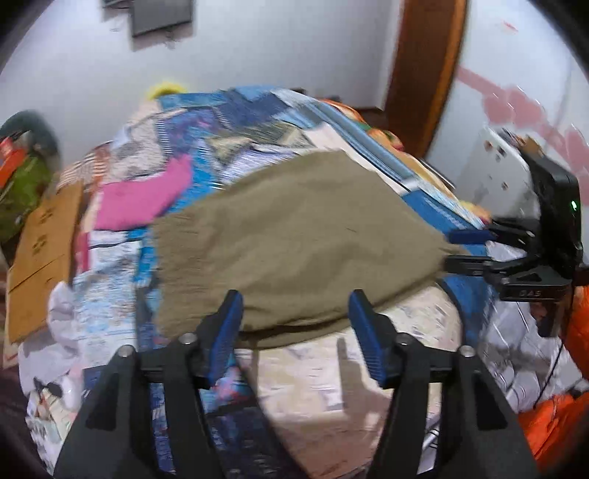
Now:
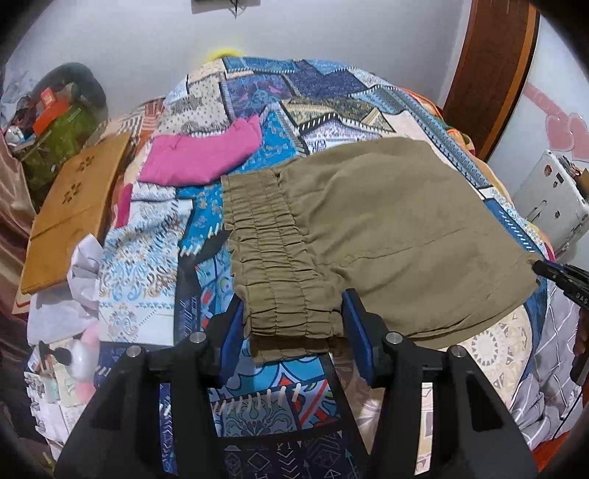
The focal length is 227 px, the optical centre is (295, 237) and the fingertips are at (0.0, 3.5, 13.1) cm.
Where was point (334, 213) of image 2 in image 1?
[237, 239]
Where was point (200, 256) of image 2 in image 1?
[150, 287]
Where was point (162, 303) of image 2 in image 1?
[126, 329]
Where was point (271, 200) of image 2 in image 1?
[181, 236]
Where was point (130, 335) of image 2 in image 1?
[105, 359]
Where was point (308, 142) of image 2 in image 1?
[225, 174]
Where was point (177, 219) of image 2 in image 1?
[128, 259]
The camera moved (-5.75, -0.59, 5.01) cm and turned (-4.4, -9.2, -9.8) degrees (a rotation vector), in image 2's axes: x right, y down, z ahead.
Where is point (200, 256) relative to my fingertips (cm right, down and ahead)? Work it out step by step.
In image 1: (150, 287)
Lens distortion: too large to triangulate
Estimated depth ≈ 26.2 cm
Right of the camera ≈ -11.7 cm
Down from the camera ≈ 2.3 cm
From the fingertips = (right, down, depth) - fingertips = (-11.7, 2.3, 26.2) - (0.0, 3.5, 13.1) = (-11.7, -1.2, 13.1) cm
Is that point where the fingertips would close? no
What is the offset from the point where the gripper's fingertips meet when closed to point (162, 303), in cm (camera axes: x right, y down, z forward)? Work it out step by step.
In image 1: (126, 329)
Lens distortion: too large to triangulate
Estimated depth ≈ 21.9 cm
Right of the camera ≈ -15.1 cm
Down from the camera ≈ 7.5 cm
From the fingertips = (right, down, depth) - fingertips = (-15.1, 7.5, 21.9) - (0.0, 3.5, 13.1) = (-15.1, 4.0, 8.8) cm
Is that point where the fingertips would close? no
